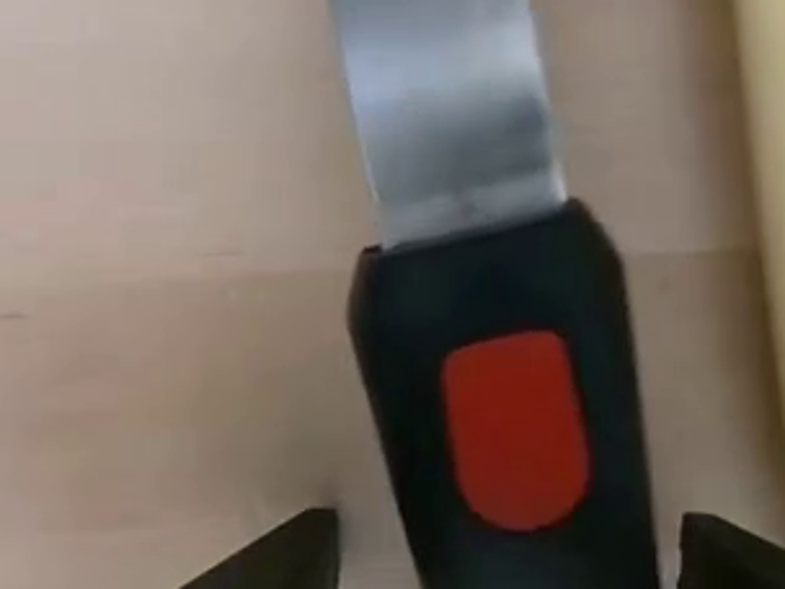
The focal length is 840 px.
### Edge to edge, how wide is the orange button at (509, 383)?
~0.013 meters

